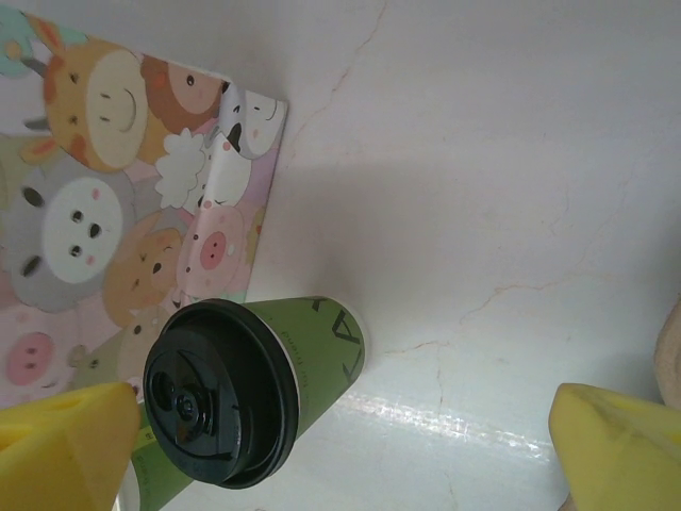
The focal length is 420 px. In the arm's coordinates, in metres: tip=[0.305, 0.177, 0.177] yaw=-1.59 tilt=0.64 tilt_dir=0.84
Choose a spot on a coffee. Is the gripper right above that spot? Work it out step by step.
Coffee: at (250, 383)
Where the gripper would land: (487, 299)
Offset right in the picture ≈ -0.072 m
Offset up in the picture ≈ -0.024 m
Picture right, in the arm's axes = (cos(yaw), sin(yaw)) = (cos(-1.59), sin(-1.59)) = (-0.019, -1.000)
Picture up, in the arm's axes = (-sin(yaw), cos(yaw)) = (1.000, -0.019)
Move = offset right · picture right + offset up · picture up = -0.072 · (-0.019, -1.000) + (-0.024) · (1.000, -0.019) = (-0.023, 0.072) m
Target = tip + move = (0.305, 0.177) + (-0.023, 0.072) = (0.282, 0.249) m
Length of the move = √((-0.023)² + 0.072²) = 0.076 m
Lined up (within 0.02 m)? 0.076 ≥ 0.02, so no
